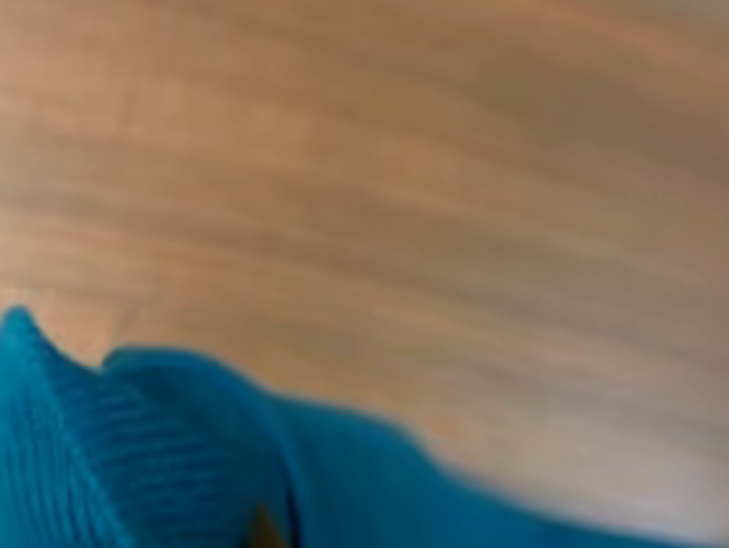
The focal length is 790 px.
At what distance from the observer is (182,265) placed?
0.432 m

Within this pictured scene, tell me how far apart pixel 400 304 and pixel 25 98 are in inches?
9.76

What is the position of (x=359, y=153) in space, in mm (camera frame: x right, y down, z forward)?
(-5, -73, 486)

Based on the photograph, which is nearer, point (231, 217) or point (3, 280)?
point (3, 280)

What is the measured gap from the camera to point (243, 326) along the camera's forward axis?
1.433 ft

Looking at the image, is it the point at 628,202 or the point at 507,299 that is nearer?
the point at 507,299

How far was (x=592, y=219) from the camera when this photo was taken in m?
0.532

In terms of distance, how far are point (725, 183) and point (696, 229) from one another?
0.044 m

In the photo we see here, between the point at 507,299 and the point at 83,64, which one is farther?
the point at 507,299

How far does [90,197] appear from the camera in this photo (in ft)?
1.386

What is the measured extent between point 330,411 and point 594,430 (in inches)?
6.44

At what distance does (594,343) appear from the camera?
20.14 inches

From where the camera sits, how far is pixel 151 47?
455mm

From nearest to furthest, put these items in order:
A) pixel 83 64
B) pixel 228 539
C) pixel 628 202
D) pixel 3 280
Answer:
1. pixel 228 539
2. pixel 3 280
3. pixel 83 64
4. pixel 628 202

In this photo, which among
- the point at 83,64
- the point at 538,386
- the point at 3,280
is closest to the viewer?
the point at 3,280

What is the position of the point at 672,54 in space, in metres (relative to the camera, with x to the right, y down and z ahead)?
(0.208, -0.152, 0.586)

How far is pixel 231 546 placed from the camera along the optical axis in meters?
0.080

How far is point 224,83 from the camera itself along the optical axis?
0.466 m

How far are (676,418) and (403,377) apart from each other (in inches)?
6.97

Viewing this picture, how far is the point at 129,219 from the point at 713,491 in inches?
15.08

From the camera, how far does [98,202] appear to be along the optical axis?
16.66 inches

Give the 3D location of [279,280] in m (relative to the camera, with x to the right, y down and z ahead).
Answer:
(-0.049, 0.003, 0.451)

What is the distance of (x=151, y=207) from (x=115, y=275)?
0.147ft
